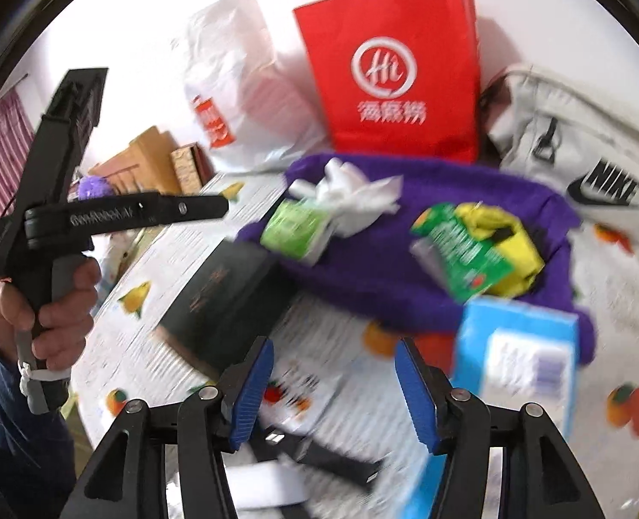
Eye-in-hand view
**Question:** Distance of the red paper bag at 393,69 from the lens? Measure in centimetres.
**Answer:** 26.0

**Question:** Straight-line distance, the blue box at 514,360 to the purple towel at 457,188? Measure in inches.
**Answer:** 9.6

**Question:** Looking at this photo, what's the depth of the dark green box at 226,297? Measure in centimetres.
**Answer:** 20.2

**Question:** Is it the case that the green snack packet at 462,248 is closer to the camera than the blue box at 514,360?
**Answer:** no

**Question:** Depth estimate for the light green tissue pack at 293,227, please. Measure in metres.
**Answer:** 0.262

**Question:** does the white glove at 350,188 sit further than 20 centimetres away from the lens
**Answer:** yes

